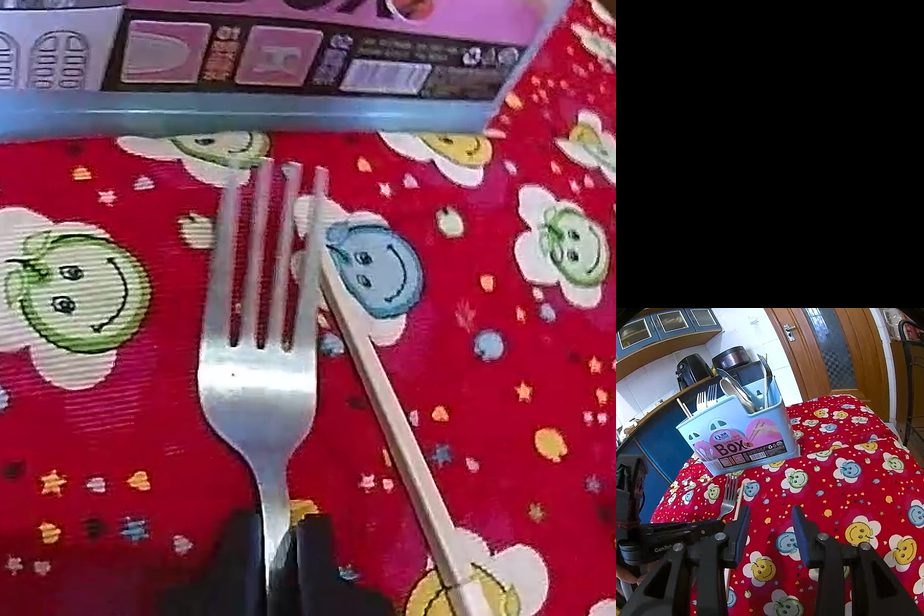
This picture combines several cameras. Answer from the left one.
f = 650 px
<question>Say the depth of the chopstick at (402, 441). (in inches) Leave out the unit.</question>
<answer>5.2</answer>
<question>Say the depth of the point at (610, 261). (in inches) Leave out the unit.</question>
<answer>7.7</answer>
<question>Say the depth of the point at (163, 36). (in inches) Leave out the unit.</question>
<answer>5.3</answer>
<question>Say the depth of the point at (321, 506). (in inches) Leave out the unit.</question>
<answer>4.9</answer>
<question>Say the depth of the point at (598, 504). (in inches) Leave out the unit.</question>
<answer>5.8</answer>
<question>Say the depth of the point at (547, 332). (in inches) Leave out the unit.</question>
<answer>6.9</answer>
